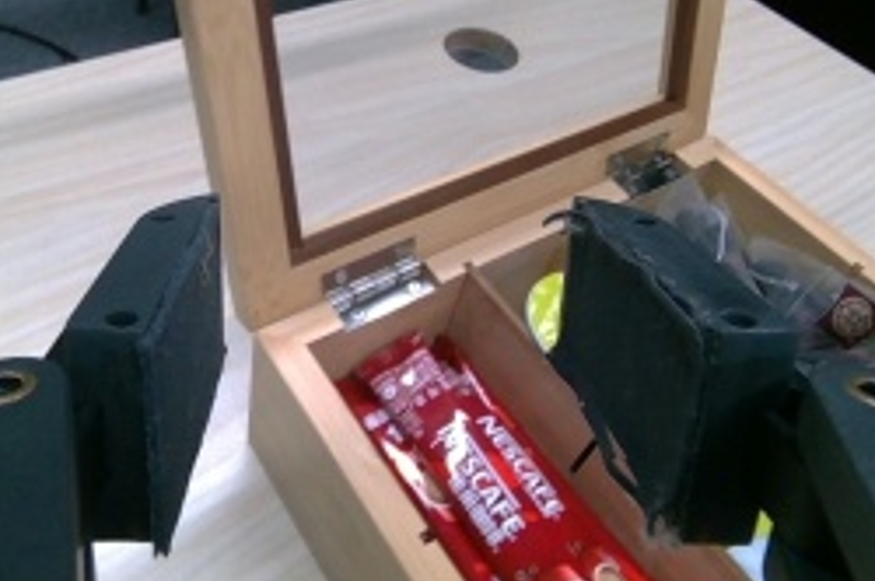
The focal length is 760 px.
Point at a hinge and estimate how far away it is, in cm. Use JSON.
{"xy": [386, 281], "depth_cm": 26.0}
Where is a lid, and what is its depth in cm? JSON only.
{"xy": [362, 162], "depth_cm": 24.8}
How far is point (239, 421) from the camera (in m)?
0.30
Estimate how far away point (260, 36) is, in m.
0.20
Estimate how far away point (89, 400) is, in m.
0.07
